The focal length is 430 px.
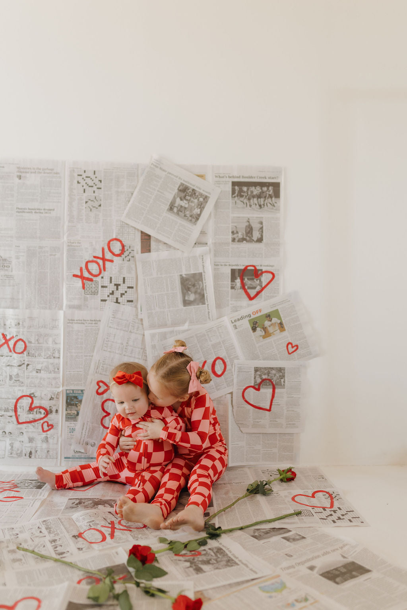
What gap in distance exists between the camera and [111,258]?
1675 mm

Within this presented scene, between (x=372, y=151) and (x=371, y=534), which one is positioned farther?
(x=372, y=151)

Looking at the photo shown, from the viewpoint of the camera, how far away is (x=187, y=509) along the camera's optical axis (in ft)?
3.99

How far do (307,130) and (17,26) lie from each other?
3.85 feet

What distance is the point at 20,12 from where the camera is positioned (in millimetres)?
1637

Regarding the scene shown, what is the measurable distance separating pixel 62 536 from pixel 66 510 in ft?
0.51

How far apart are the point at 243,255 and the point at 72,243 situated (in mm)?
667

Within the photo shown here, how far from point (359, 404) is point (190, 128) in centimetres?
127

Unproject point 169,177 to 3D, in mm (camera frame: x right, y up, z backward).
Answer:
(-131, 491, -1661)

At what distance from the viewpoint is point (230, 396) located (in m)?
1.69

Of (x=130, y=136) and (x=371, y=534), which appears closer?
(x=371, y=534)

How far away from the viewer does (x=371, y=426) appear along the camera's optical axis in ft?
5.62

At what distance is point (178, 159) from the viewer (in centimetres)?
167

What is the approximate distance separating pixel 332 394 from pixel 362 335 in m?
0.26

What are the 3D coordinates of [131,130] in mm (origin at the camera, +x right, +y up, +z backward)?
(-276, 671, -1662)

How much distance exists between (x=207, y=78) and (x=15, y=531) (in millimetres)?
1657

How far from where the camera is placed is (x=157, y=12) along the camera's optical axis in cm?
164

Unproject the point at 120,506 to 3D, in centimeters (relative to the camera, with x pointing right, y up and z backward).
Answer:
(-24, -58, -124)

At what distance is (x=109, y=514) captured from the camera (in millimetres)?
1301

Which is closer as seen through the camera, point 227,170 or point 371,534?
point 371,534

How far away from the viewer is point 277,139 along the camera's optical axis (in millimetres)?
1682
